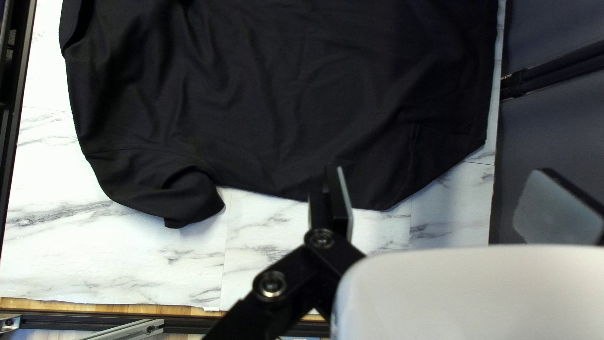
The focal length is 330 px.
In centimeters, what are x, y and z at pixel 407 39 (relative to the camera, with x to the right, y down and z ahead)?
(20.1, -23.1, 57.5)

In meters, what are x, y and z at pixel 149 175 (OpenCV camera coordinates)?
(-0.207, 0.005, 0.482)

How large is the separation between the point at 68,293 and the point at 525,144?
0.76 metres

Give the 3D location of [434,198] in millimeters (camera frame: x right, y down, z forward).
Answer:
(249, 46, 579)

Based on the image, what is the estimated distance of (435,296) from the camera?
0.225ft

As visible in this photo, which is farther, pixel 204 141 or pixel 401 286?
pixel 204 141

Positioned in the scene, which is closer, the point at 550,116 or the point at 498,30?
the point at 550,116

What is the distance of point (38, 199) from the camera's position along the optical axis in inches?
18.59

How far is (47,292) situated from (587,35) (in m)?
0.88

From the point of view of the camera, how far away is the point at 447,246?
57.9 centimetres

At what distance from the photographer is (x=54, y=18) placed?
482 mm

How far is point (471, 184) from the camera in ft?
1.94

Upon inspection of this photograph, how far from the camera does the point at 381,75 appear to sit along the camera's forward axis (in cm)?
56.6

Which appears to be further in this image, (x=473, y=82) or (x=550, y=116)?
(x=473, y=82)

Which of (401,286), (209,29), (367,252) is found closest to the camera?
(401,286)

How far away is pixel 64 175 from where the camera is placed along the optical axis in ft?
1.57

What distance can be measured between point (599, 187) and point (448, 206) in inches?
7.90

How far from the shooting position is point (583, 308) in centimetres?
6.5

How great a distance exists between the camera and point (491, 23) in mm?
605

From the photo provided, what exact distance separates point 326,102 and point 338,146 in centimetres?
7.5

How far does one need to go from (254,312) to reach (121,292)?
0.48 m

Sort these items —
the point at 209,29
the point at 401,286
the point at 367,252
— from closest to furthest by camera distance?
the point at 401,286
the point at 209,29
the point at 367,252

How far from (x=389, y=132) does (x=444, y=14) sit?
9.30 inches
